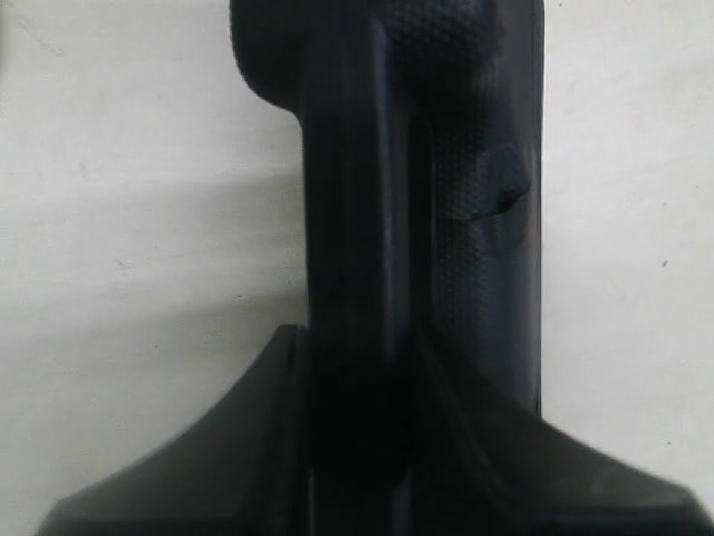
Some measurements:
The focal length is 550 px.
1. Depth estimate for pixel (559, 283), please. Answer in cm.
33.1cm
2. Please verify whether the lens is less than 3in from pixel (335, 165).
No
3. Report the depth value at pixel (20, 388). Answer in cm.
27.8cm
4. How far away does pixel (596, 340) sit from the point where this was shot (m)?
0.336m
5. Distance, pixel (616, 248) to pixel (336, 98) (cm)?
28.6cm
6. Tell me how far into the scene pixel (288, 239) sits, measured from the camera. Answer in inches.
11.8in
